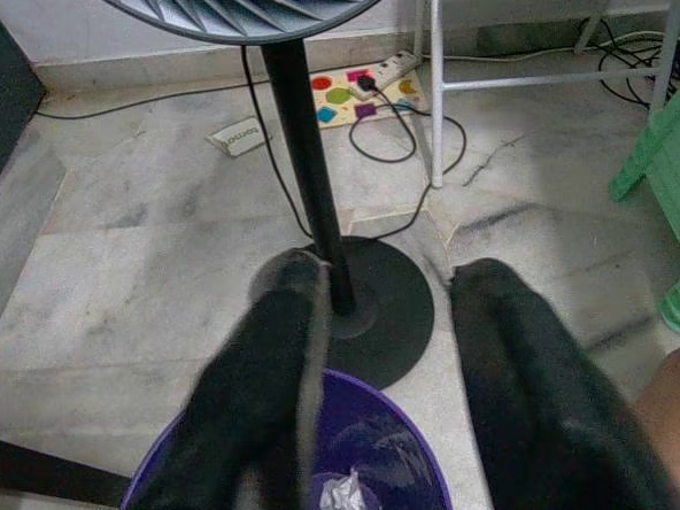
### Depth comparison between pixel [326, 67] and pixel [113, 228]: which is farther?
pixel [326, 67]

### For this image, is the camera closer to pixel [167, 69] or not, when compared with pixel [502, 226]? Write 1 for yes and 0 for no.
0

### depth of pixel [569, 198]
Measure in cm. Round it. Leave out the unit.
86

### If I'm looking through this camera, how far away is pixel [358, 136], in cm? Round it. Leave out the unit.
101

